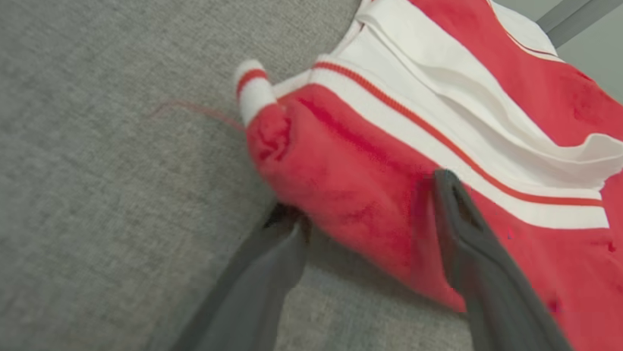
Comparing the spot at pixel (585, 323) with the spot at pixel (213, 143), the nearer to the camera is the spot at pixel (213, 143).
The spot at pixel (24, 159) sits 3 in from the camera.
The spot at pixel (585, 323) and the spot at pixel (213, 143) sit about 6 in from each other.
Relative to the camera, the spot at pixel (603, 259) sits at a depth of 6 in.
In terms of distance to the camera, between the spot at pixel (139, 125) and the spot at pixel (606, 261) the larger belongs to the spot at pixel (606, 261).
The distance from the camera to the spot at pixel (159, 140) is 4 in.
